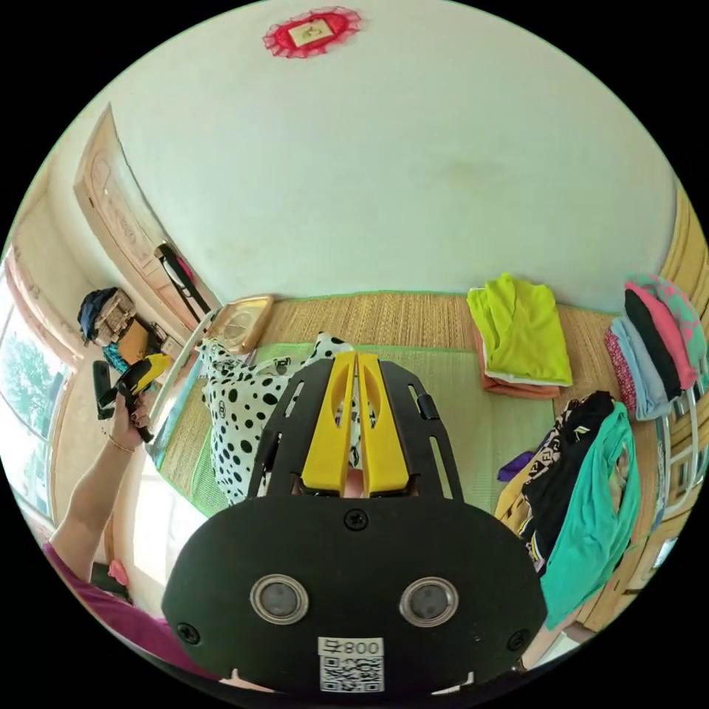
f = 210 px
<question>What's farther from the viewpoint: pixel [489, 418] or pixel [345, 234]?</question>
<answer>Pixel [345, 234]</answer>
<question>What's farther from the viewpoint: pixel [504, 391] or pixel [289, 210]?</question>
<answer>Pixel [289, 210]</answer>
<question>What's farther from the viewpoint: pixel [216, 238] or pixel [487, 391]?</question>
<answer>Pixel [216, 238]</answer>
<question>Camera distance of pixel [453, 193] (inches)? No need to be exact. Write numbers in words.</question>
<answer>Seventeen inches</answer>
